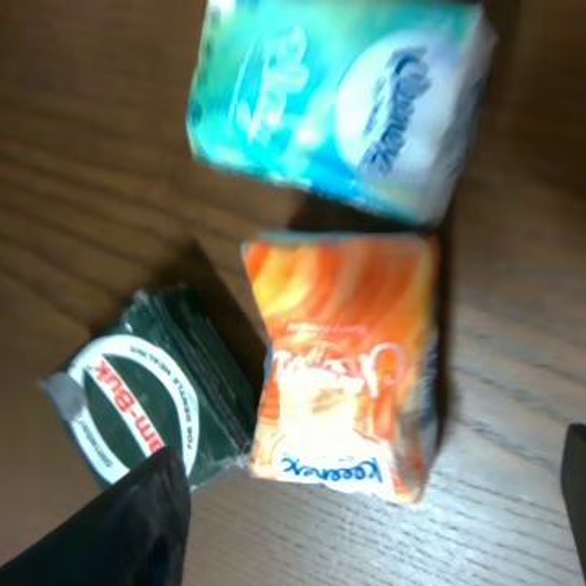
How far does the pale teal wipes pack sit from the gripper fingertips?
It's 89 mm.
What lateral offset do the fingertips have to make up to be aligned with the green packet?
68 mm to the left, approximately.
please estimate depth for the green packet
The depth is 170 mm.
